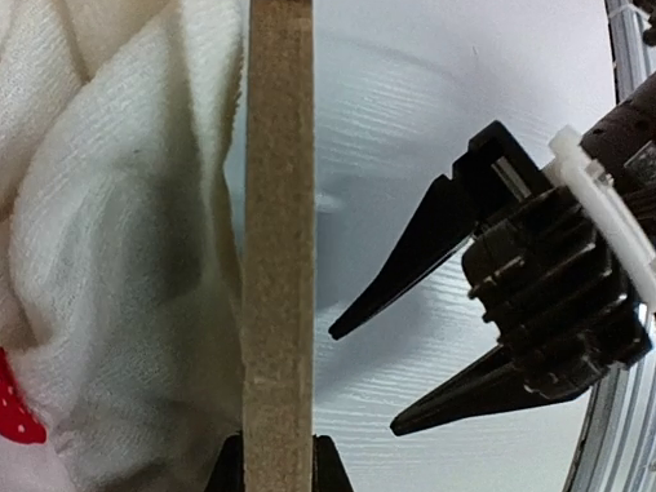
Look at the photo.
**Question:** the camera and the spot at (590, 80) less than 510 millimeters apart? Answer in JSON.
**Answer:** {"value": true}

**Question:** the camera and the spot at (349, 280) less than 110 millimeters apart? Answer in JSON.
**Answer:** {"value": false}

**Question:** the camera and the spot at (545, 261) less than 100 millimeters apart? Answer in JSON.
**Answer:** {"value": true}

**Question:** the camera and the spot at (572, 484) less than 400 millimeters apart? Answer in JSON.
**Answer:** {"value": true}

